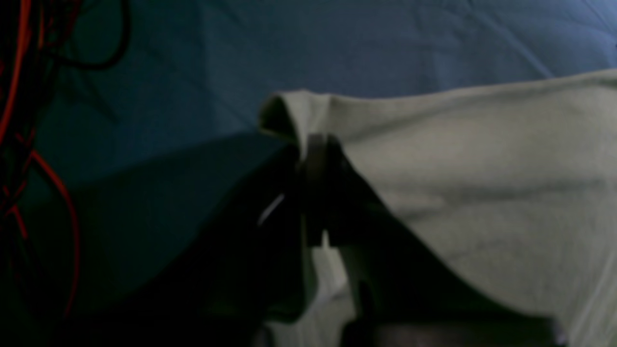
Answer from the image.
Q1. Find the depth of pixel (294,81).
A1. About 146 millimetres from the camera.

Q2. Which has more distance from the camera: pixel (579,33) or pixel (464,217)?
A2. It's pixel (579,33).

Q3. From where this photo was taken, how far away is pixel (512,126)?
A3. It's 186 millimetres away.

Q4. Which is farther away in this picture, pixel (206,186) or pixel (556,179)?
A4. Pixel (556,179), I'd say.

